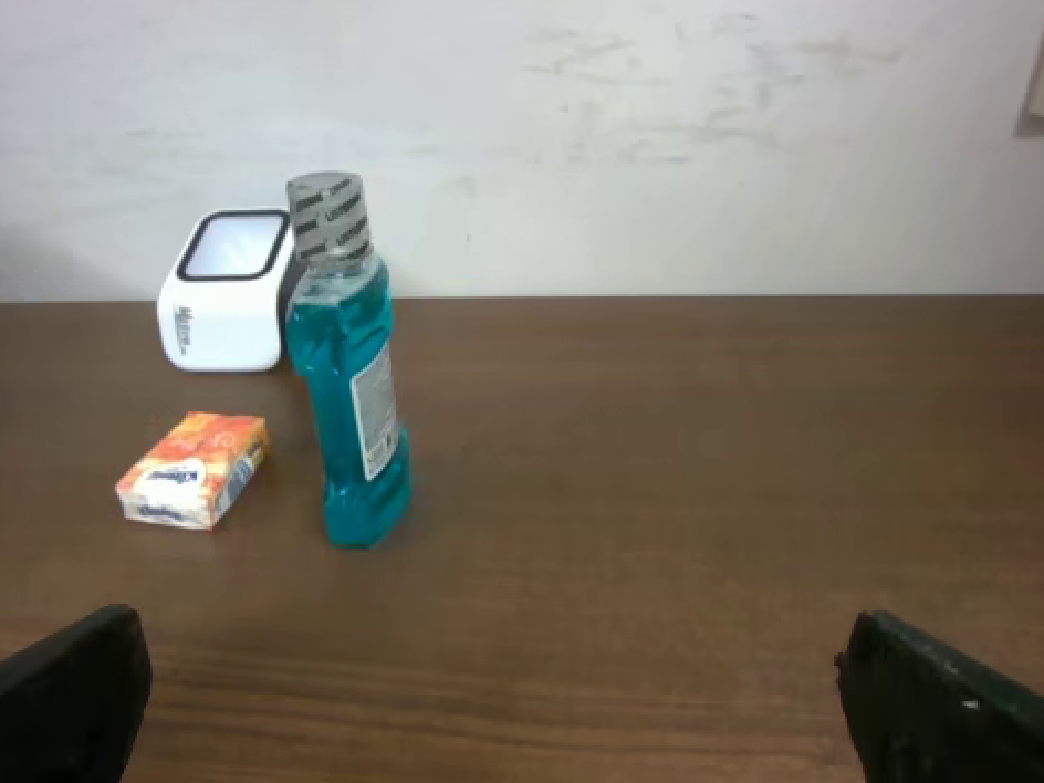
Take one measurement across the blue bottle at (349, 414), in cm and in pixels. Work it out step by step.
Real span ≈ 17.7 cm
Edges: (321, 172), (365, 546)
Span in pixels = sqrt((365 - 321)^2 + (546 - 172)^2) = 377 px
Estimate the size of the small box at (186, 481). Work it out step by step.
Real span ≈ 7.8 cm
Edges: (147, 521), (252, 416)
Span in pixels = sqrt((252 - 147)^2 + (521 - 416)^2) = 148 px
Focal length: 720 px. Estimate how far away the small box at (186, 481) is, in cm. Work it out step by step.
Depth = focal length * real span / span in pixels = 720 * 7.8 / 148 = 37.9 cm
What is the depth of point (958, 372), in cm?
48.1
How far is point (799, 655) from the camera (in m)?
0.290
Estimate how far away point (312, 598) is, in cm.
33.2
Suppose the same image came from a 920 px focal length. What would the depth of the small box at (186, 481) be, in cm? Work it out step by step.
Depth = focal length * real span / span in pixels = 920 * 7.8 / 148 = 48.5 cm
